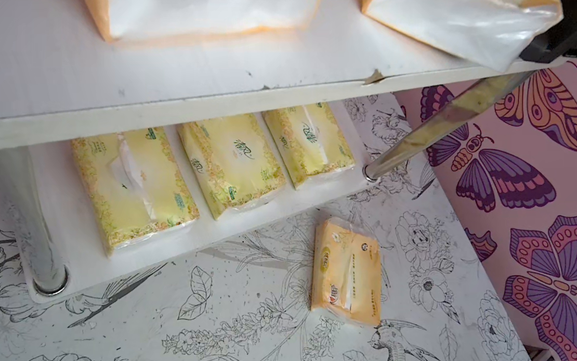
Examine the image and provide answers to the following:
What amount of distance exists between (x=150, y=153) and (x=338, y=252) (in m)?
0.295

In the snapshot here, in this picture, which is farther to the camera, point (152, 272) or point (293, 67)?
point (152, 272)

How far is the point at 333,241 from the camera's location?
51.9 cm

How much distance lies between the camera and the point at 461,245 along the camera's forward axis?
0.706m

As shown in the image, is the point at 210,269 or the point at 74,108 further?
the point at 210,269

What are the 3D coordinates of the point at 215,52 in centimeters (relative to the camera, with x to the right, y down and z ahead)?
(-3.1, -4.9, 14.3)

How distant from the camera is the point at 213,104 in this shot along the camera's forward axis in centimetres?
14.0

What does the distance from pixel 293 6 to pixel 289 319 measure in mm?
408

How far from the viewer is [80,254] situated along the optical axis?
1.093ft

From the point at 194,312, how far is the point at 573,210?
0.643 metres

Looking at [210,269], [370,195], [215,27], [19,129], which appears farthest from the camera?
[370,195]

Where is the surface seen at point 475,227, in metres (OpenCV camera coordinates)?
(0.390, 0.093, 0.763)

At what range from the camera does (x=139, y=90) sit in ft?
0.396

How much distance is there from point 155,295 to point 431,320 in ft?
1.456

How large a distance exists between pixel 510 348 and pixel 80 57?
780 mm

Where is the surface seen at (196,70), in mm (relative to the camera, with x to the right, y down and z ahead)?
(-37, -40, 135)

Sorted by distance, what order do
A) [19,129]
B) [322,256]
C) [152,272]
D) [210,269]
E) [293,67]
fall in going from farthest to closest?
[322,256]
[210,269]
[152,272]
[293,67]
[19,129]

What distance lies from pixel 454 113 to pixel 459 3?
0.891ft

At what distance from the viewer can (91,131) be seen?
11.9cm

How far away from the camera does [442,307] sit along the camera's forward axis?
24.27 inches

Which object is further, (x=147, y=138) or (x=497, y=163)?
(x=497, y=163)

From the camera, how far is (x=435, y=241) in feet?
2.219

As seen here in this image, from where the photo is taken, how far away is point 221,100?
0.140 m
